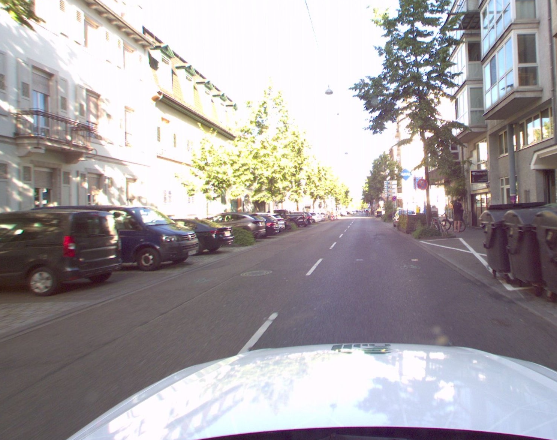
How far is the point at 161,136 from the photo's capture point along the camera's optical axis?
24.9m

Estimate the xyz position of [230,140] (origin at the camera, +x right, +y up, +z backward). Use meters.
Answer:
(-4.14, 7.55, -36.43)

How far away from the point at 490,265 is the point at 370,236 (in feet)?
43.0

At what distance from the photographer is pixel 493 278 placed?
6892 mm

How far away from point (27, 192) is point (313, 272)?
1219 cm

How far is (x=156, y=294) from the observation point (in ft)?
26.4

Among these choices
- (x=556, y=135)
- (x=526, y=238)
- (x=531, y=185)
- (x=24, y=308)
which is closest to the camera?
(x=526, y=238)

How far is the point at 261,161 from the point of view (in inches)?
1172

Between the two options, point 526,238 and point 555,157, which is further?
point 555,157

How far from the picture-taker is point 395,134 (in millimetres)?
62394

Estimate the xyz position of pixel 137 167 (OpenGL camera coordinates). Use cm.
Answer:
(-740, 293, -2216)

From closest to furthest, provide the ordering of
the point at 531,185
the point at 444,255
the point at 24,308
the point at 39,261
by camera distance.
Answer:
the point at 24,308
the point at 39,261
the point at 444,255
the point at 531,185

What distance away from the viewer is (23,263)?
351 inches

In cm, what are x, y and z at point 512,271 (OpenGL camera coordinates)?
(431, -95, -598)

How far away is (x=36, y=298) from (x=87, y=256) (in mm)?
1132

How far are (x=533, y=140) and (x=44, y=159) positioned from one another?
20614 millimetres

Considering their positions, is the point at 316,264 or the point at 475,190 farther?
the point at 475,190

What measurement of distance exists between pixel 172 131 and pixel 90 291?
60.9 feet

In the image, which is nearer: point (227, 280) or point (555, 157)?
point (227, 280)

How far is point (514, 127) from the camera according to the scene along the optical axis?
53.4 feet

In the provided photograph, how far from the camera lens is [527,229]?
5144mm

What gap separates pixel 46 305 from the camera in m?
7.78

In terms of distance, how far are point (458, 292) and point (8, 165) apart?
50.8 ft
